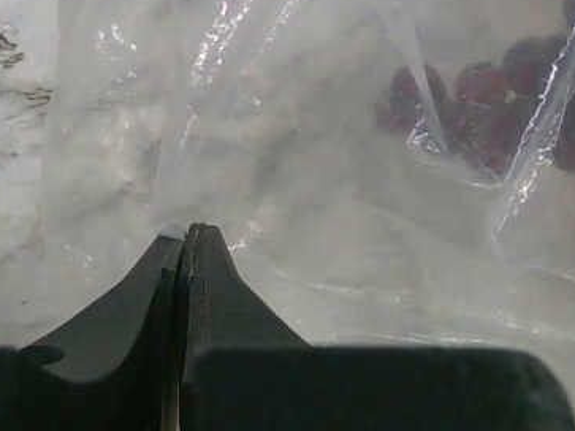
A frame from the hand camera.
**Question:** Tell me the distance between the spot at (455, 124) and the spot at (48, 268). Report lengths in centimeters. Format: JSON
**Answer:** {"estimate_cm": 20}

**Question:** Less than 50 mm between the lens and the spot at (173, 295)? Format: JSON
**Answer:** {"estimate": false}

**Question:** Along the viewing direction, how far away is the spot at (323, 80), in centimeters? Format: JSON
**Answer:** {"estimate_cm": 27}

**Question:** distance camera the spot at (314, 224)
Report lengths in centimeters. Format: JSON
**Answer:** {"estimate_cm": 26}

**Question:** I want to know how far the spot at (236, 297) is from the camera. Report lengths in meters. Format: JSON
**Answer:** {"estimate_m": 0.10}

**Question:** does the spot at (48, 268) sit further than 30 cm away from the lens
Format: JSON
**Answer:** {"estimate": false}

